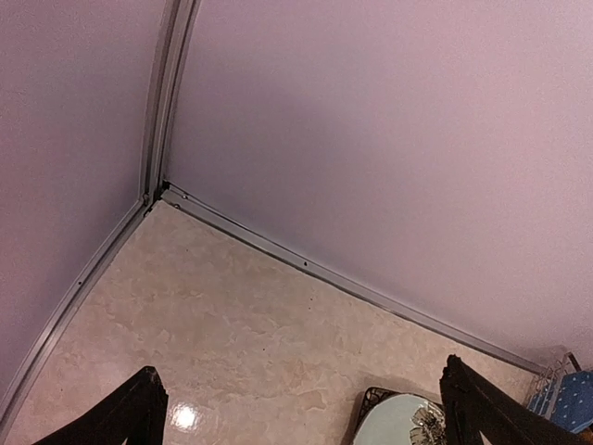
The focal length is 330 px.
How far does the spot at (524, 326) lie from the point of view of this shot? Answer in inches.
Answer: 21.2 inches.
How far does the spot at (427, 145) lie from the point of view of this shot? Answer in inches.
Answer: 14.3 inches.
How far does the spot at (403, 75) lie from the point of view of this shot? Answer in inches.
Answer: 12.5 inches.
